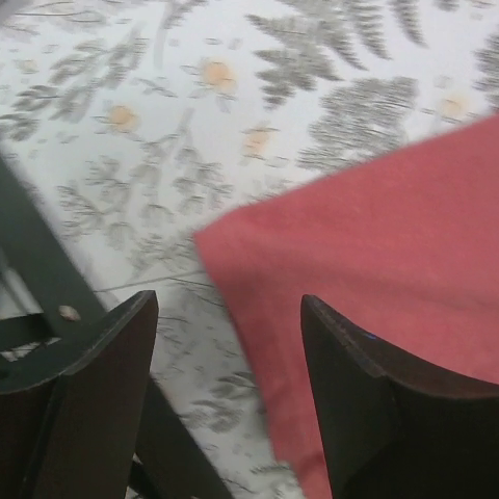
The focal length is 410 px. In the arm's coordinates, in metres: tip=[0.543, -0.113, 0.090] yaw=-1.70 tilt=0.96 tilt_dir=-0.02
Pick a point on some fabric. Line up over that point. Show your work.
Fabric: pixel (437, 243)
Where the gripper would land: (247, 296)
Gap right in the image ≈ 0.094 m
Gap up in the image ≈ 0.027 m
Image right, in the arm's axes = (cos(yaw), sin(yaw)) = (cos(-1.70), sin(-1.70)) = (-0.129, -0.992)
Image up, in the arm's axes = (-sin(yaw), cos(yaw)) = (0.992, -0.129)
Move = gap right × image right + gap up × image up = 0.094 × (-0.129, -0.992) + 0.027 × (0.992, -0.129) = (0.015, -0.097) m
New position = tip + move = (0.543, -0.113) + (0.015, -0.097) = (0.558, -0.210) m
Length of the move = √(0.015² + (-0.097)²) = 0.098 m
Lined up to begin with (within 0.02 m)? 0.098 ≥ 0.02, so no
